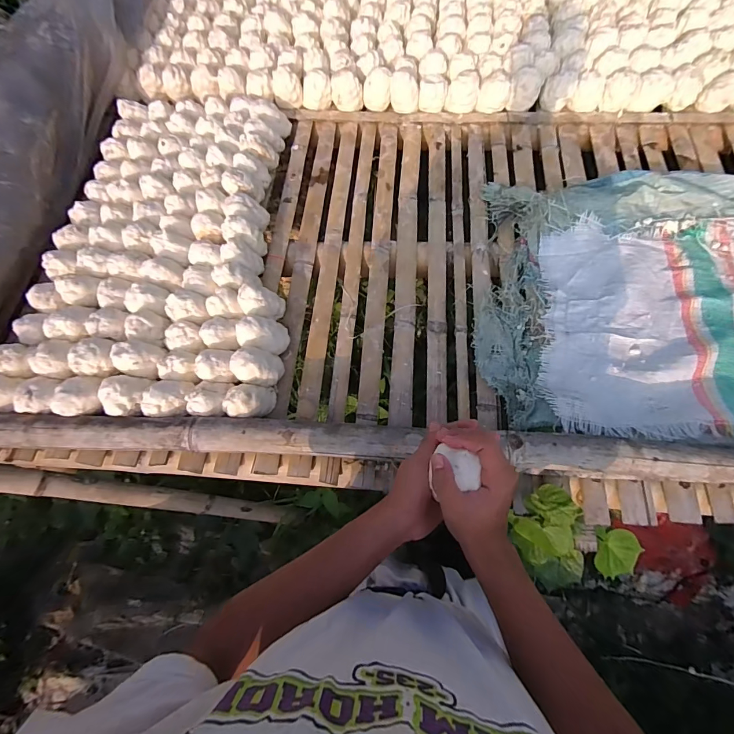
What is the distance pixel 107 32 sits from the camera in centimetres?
97.2

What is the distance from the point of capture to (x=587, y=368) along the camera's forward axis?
2.446 feet

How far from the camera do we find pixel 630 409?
0.695 metres

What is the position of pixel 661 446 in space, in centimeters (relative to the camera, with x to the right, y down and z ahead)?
(46.2, 12.4, 61.0)

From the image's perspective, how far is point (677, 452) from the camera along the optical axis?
600 millimetres

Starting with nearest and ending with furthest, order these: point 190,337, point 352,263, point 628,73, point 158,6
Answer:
point 190,337
point 352,263
point 628,73
point 158,6

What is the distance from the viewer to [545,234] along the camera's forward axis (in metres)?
0.856

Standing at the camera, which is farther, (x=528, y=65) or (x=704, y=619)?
(x=704, y=619)

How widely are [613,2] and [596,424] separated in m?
1.241

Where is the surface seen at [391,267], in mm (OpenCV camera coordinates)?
(54, -222, 869)

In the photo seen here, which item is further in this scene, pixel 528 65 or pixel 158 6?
pixel 158 6

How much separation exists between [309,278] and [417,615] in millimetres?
675

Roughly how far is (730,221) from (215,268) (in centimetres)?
110.5

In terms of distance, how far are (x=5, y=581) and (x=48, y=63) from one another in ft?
4.443

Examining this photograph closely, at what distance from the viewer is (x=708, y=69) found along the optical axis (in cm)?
96.9

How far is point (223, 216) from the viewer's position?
842 millimetres

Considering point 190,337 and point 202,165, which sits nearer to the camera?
point 190,337

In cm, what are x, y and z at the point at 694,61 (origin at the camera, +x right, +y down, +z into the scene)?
(82.6, -77.0, 97.9)

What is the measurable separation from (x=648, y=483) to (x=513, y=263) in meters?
0.488

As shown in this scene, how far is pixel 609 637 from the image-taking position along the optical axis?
45.22 inches

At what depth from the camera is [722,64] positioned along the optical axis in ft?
3.183

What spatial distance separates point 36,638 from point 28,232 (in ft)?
3.780

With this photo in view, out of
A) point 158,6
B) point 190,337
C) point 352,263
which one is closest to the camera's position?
point 190,337
